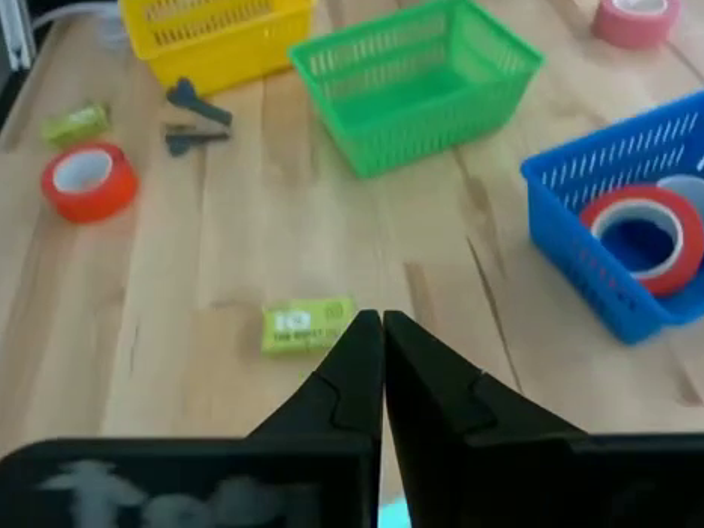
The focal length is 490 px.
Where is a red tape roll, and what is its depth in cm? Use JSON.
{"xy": [91, 183], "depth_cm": 36.0}
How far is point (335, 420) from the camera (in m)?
0.062
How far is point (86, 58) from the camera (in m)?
0.489
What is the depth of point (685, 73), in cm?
39.6
